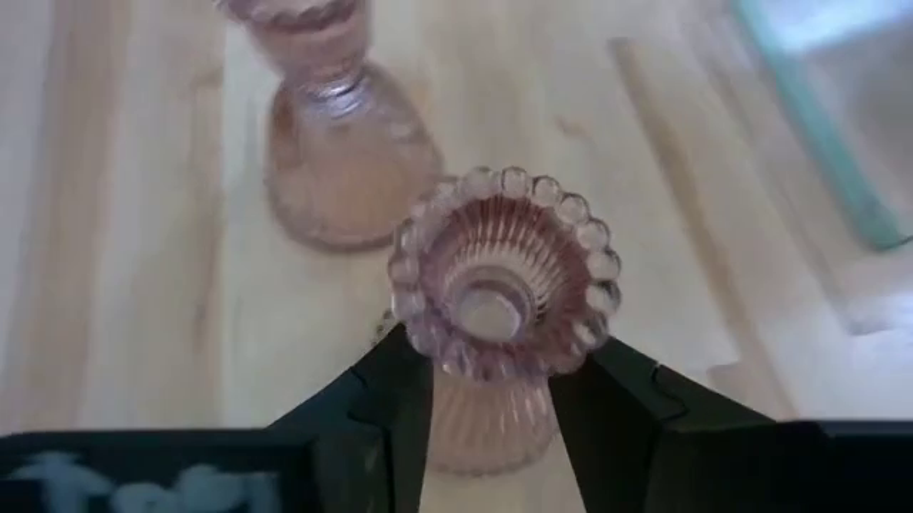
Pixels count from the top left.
How far above or below the gripper's pointing line is the squat lavender patterned holder at pixel (505, 264) in the wrist camera image? Answer: Up 2.2 centimetres
How far does the squat lavender patterned holder at pixel (505, 264) lie from the point of view of this shot? Answer: 9.1 centimetres
